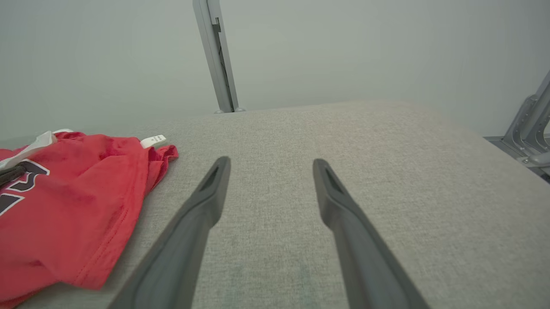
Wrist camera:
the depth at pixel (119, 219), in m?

0.173m

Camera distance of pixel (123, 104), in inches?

26.1in

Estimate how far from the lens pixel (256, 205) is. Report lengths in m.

0.197m

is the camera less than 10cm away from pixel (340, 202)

yep

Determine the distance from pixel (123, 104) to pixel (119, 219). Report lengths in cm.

63.7cm

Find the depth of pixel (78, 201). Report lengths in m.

0.174m

